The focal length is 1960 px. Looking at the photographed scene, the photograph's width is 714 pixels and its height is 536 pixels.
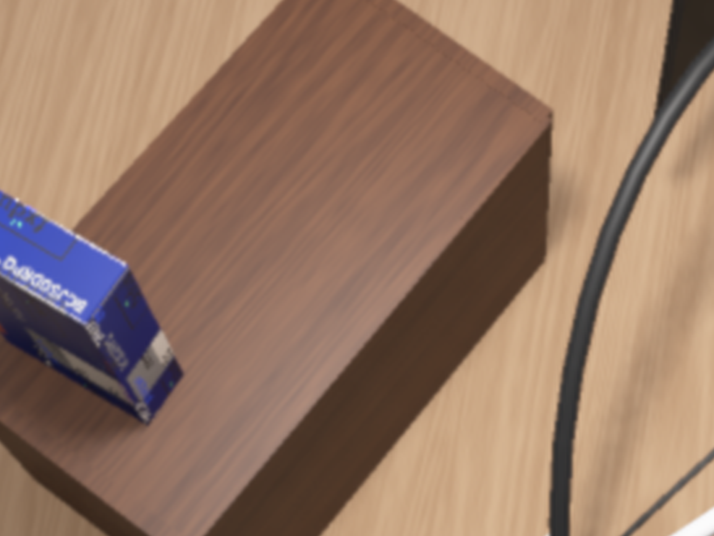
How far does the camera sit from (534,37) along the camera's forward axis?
1484 millimetres

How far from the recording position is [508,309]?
140.8 centimetres

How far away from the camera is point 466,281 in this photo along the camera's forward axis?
1.264 m

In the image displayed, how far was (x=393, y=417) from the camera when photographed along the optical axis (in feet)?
4.344

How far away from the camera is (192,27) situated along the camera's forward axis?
1506 mm

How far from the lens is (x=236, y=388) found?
45.30 inches

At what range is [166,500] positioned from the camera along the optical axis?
3.707 feet

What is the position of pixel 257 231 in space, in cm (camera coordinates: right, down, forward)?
(-5.8, -2.1, 118.5)

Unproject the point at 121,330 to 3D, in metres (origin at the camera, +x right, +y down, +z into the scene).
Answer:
(-0.119, 0.033, 1.030)

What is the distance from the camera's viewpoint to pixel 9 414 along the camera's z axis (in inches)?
45.45

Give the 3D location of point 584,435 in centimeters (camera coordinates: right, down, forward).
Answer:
(15.9, 11.8, 137.1)

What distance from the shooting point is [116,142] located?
1.476 m
